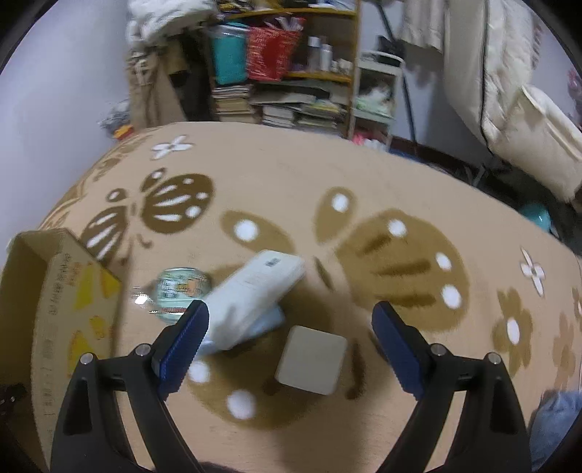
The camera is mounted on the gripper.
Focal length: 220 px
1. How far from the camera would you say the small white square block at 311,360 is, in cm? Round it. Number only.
16
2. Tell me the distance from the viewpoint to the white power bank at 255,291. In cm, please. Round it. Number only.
17
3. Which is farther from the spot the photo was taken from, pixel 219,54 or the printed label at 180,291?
pixel 219,54
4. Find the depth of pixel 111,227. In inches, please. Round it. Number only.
10
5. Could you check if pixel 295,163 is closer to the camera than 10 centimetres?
no
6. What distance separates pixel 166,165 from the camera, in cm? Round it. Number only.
33
